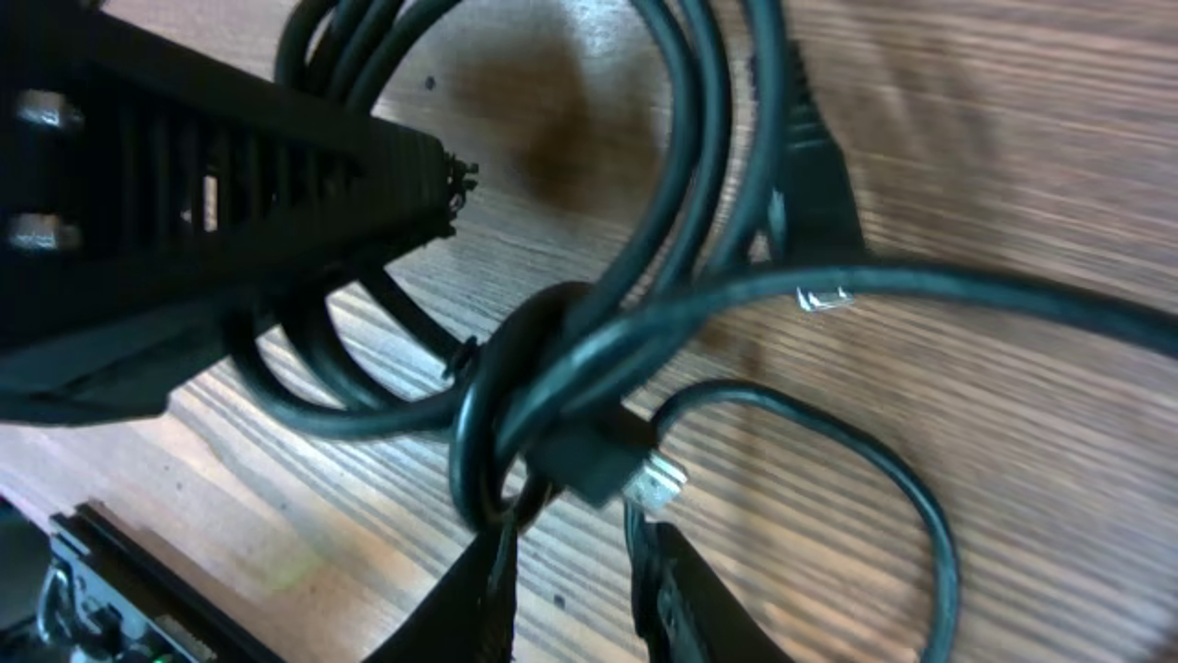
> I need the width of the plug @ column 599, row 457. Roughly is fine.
0.02 metres.
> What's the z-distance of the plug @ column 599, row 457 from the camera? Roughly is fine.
0.11 metres.
